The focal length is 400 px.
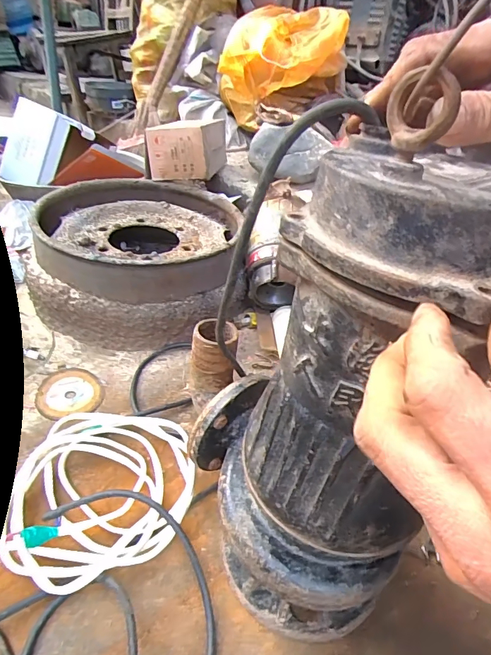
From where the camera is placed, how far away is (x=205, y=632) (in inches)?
14.88

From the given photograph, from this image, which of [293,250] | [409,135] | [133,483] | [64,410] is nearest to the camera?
[409,135]

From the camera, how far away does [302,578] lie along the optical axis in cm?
32.0

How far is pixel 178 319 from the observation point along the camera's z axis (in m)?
0.676

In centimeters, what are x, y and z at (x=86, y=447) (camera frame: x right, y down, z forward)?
(-19.8, 15.0, 49.5)

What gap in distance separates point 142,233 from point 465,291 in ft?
3.085

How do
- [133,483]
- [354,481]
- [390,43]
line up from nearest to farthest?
1. [354,481]
2. [133,483]
3. [390,43]

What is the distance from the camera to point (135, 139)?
134.3cm

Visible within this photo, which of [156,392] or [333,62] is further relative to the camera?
[333,62]

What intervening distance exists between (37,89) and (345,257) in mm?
2726

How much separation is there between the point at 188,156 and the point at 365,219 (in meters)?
0.810

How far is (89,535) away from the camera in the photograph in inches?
16.49

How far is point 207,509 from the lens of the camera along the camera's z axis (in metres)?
0.471

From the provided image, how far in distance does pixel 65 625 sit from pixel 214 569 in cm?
14.6

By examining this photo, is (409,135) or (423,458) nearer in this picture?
(423,458)

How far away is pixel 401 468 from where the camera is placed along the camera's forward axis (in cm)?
13.6

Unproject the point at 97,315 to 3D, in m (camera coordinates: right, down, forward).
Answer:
(-0.242, -0.019, 0.650)

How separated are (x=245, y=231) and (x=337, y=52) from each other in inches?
38.88

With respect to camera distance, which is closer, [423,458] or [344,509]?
[423,458]

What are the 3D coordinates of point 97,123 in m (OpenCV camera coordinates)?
(-0.571, -0.785, 1.528)

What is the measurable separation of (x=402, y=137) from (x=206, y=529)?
0.438 metres

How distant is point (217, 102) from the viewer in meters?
1.249

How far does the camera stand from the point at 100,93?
4.686ft
